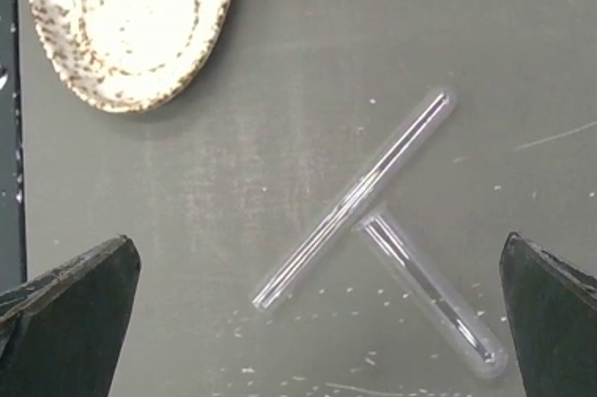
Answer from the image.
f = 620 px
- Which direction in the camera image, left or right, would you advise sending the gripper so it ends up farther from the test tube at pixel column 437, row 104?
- left
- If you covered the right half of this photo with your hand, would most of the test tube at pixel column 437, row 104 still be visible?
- no
